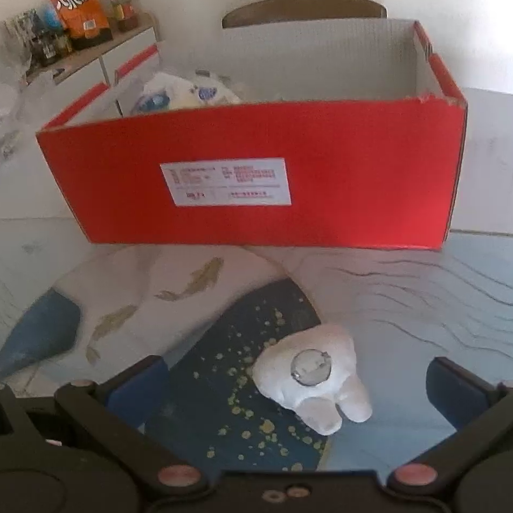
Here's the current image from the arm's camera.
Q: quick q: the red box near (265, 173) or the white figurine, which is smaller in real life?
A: white figurine
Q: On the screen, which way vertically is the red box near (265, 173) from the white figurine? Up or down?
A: up
